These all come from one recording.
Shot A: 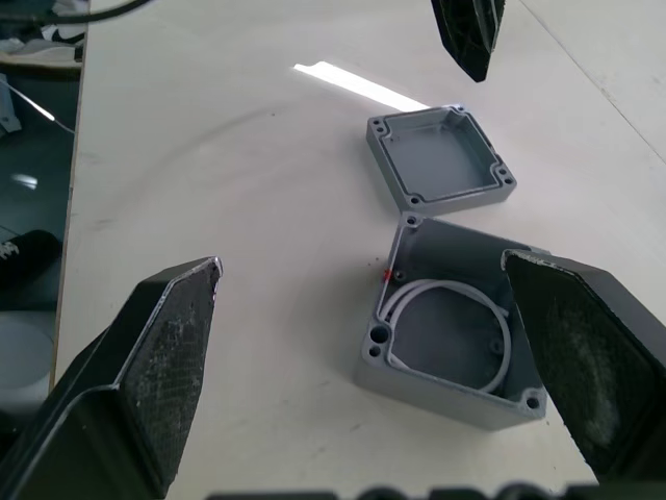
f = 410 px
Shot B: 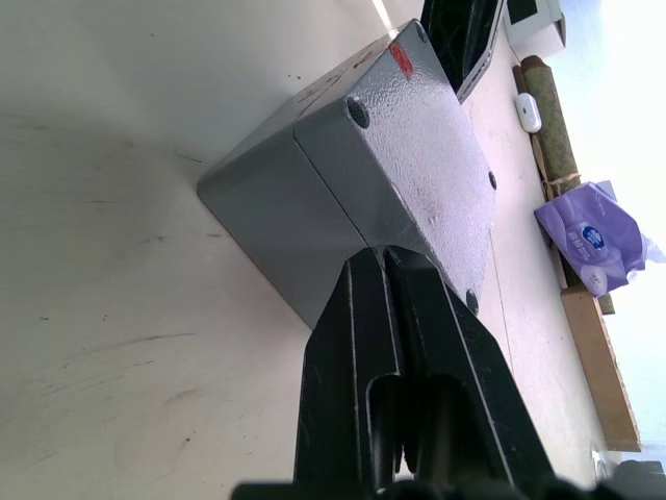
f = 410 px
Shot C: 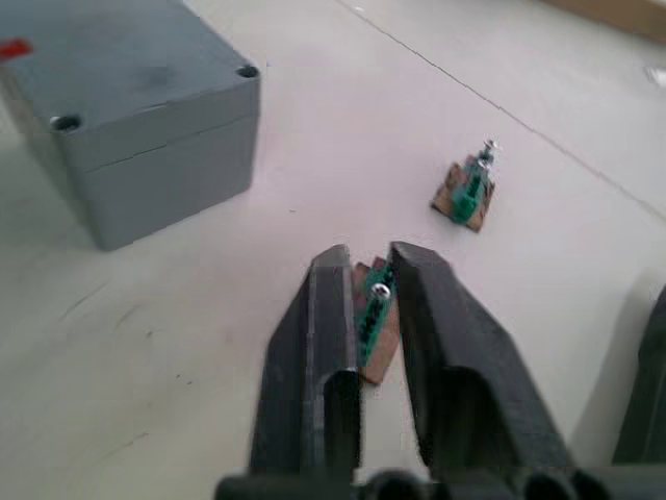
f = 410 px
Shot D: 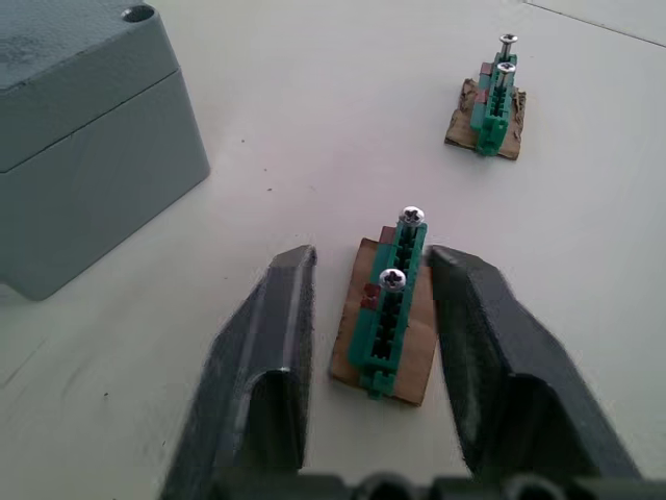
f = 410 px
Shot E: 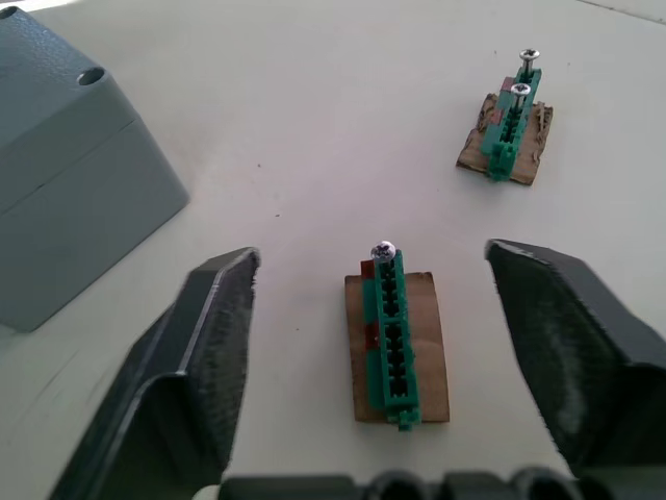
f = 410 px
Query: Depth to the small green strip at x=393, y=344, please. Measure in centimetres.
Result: 10.8
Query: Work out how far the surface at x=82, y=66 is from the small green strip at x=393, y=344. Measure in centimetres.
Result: 11.7
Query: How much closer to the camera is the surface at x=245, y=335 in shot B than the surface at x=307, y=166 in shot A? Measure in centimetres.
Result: 14.5
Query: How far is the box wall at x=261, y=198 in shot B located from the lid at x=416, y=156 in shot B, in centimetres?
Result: 4.4
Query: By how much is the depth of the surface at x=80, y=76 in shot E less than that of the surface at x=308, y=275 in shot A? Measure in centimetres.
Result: 11.0
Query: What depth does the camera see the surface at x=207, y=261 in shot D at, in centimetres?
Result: 13.2
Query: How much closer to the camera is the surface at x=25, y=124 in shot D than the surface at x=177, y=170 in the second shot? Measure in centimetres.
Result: 2.1
